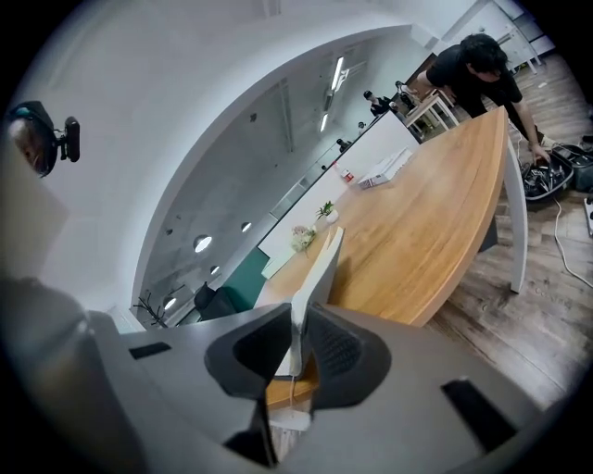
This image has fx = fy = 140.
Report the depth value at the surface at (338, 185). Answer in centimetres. Approximately 103.3 centimetres.
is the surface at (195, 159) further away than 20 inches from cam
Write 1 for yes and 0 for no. 1
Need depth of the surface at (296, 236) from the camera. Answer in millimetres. Approximately 710 millimetres.
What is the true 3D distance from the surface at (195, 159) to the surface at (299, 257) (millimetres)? Approximately 1516 millimetres.
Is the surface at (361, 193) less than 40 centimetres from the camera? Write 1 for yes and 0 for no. 0
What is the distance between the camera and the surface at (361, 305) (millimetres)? Approximately 165 millimetres.
